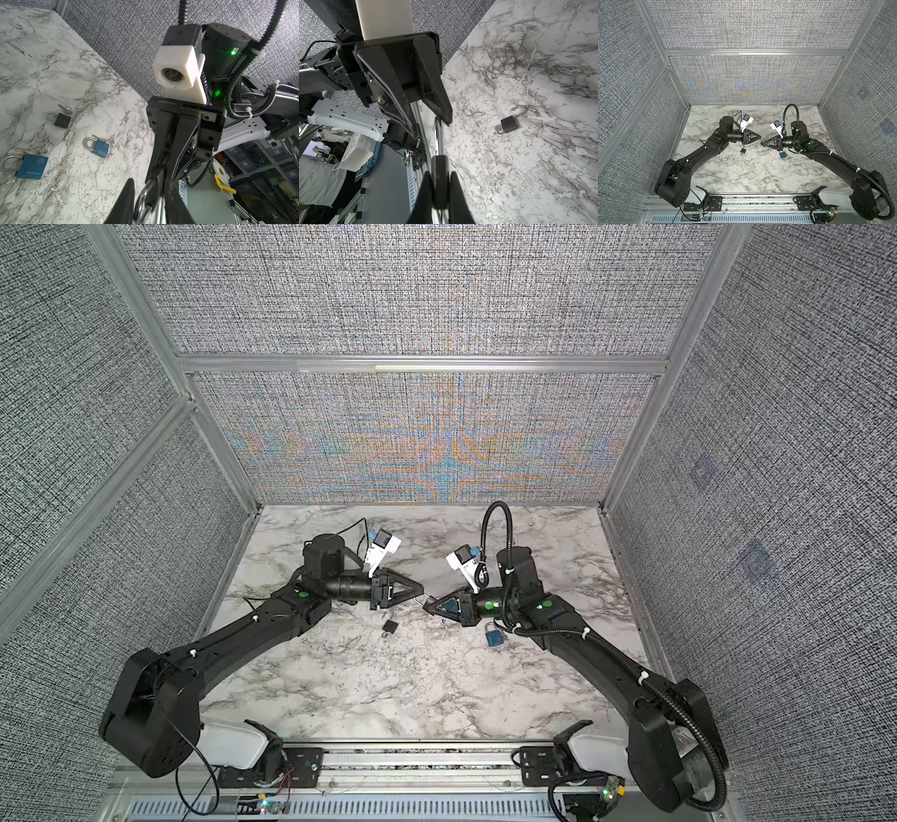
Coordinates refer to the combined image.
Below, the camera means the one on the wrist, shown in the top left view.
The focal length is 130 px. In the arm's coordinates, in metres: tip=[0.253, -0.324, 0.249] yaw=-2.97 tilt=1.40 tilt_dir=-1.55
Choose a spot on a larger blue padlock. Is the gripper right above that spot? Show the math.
Larger blue padlock: pixel (31, 168)
Spot straight below the gripper: (147, 185)
Error right in the image ≈ -0.076 m
Error up in the image ≈ 0.078 m
Image right, in the arm's axes = (cos(yaw), sin(yaw)) = (cos(-2.97), sin(-2.97)) = (-0.985, -0.171)
Image up, in the arm's axes = (-sin(yaw), cos(yaw)) = (0.171, -0.985)
Move = error right · image right + error up · image up = -0.076 · (-0.985, -0.171) + 0.078 · (0.171, -0.985) = (0.088, -0.064) m
Target = tip + move = (0.253, -0.324) + (0.088, -0.064) = (0.341, -0.388) m
Distance to move = √(0.088² + (-0.064)²) = 0.109 m
Lined up (within 0.02 m)? 0.109 ≥ 0.02, so no
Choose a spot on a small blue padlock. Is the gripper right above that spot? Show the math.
Small blue padlock: pixel (100, 149)
Spot straight below the gripper: (147, 185)
Error right in the image ≈ 0.032 m (as if seen from straight overhead; perspective puts the point's pixel left of the landing spot)
Error up in the image ≈ 0.163 m
Image right, in the arm's axes = (cos(yaw), sin(yaw)) = (cos(-2.97), sin(-2.97)) = (-0.985, -0.171)
Image up, in the arm's axes = (-sin(yaw), cos(yaw)) = (0.171, -0.985)
Move = error right · image right + error up · image up = 0.032 · (-0.985, -0.171) + 0.163 · (0.171, -0.985) = (-0.004, -0.166) m
Target = tip + move = (0.253, -0.324) + (-0.004, -0.166) = (0.249, -0.490) m
Distance to move = √((-0.004)² + (-0.166)²) = 0.166 m
Lined up (within 0.02 m)? 0.166 ≥ 0.02, so no
